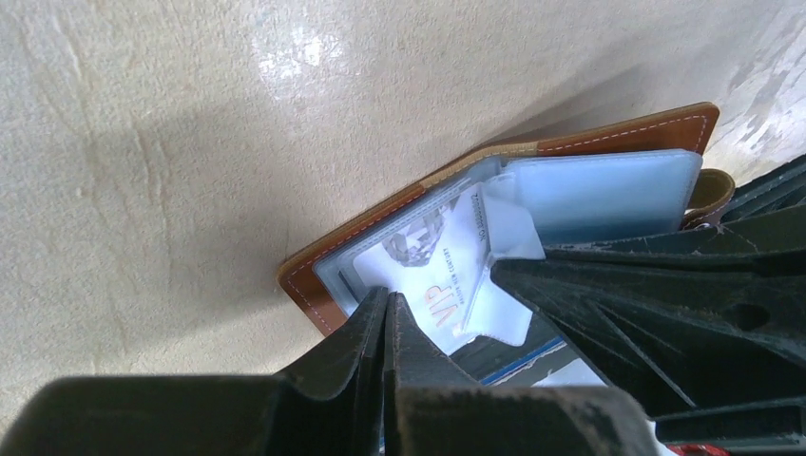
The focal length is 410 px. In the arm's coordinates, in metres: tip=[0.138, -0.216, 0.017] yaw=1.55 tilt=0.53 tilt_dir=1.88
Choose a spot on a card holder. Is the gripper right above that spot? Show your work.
Card holder: at (679, 128)
Where the gripper would land: (371, 275)
Gap right in the picture ≈ 0.096 m
Gap up in the picture ≈ 0.057 m
Picture right, in the arm's axes = (cos(yaw), sin(yaw)) = (cos(1.55), sin(1.55)) = (0.021, 1.000)
Picture up, in the arm's axes = (-sin(yaw), cos(yaw)) = (-1.000, 0.021)
Move = gap right × picture right + gap up × picture up = 0.096 × (0.021, 1.000) + 0.057 × (-1.000, 0.021) = (-0.055, 0.097) m
Target = tip + move = (0.138, -0.216) + (-0.055, 0.097) = (0.083, -0.119) m
Distance to move = √((-0.055)² + 0.097²) = 0.112 m
Lined up (within 0.02 m)? 0.112 ≥ 0.02, so no
